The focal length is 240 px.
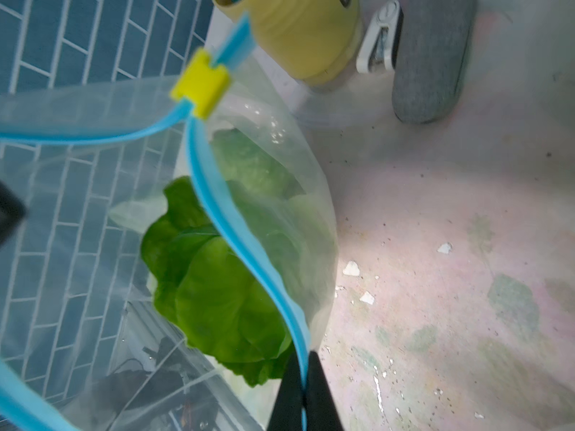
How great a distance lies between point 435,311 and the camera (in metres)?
0.225

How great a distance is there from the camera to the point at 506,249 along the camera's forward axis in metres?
0.199

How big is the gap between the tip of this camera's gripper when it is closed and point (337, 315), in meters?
0.209

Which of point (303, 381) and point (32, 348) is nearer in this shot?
point (303, 381)

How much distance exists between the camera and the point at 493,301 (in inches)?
7.85

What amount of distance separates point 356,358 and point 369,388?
29mm

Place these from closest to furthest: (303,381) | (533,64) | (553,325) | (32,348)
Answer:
(303,381) < (553,325) < (533,64) < (32,348)

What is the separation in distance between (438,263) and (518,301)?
63mm

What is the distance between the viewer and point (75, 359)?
0.620 meters

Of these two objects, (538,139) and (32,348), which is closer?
(538,139)

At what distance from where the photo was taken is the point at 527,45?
0.208 meters

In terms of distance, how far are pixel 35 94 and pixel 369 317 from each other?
2.055ft

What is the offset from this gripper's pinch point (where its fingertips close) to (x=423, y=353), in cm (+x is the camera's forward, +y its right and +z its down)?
(13.3, 12.8, 7.2)

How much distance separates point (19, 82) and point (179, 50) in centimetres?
28.9

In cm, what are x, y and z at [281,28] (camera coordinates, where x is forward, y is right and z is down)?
(23.6, -0.5, -16.5)

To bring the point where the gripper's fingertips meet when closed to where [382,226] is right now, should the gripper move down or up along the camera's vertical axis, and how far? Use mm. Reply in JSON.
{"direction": "up", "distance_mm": 42}

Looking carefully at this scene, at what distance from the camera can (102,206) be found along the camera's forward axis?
0.625 metres

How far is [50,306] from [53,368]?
138 mm

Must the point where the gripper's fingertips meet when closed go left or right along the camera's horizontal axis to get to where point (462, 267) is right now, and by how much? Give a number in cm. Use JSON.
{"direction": "right", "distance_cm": 15.8}

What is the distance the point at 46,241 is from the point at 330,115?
69.6cm

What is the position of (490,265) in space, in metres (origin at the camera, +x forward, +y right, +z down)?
(0.204, 0.179, 0.041)

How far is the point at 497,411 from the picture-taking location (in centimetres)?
18.8

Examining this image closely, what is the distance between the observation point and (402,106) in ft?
0.780

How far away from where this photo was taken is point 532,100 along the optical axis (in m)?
0.201

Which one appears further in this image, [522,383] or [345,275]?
[345,275]

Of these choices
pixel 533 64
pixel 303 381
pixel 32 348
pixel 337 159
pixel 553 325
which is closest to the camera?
pixel 303 381

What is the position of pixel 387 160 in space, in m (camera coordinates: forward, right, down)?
(0.271, 0.114, -0.058)
